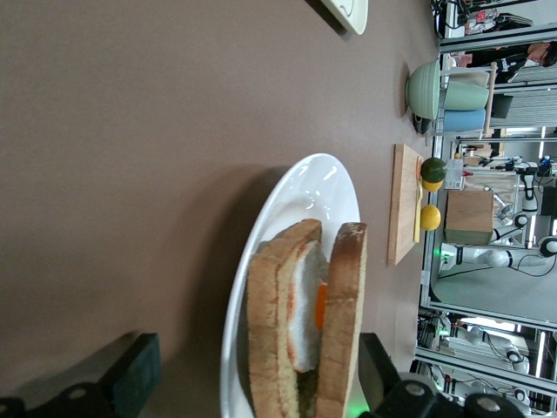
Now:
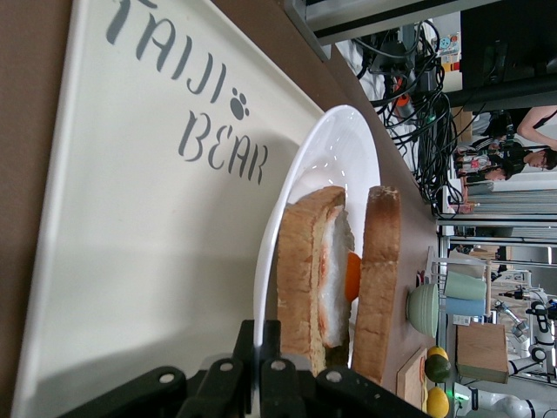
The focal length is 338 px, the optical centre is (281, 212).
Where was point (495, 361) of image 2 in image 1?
[481, 224]
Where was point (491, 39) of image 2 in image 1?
out of view
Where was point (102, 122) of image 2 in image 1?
out of view
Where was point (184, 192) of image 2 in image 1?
out of view
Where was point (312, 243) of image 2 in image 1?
moved
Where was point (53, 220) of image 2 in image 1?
out of view
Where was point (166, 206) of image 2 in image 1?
out of view
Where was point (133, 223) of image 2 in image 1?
out of view
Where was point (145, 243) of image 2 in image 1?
out of view
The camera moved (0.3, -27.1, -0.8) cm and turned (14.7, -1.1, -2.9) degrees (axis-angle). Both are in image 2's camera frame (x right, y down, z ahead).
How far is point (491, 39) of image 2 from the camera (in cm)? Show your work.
Same point in image 1: out of view, so can't triangulate
Depth ~ 76.7 cm
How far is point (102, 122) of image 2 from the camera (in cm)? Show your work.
Same point in image 1: out of view, so can't triangulate
Depth ~ 13.6 cm
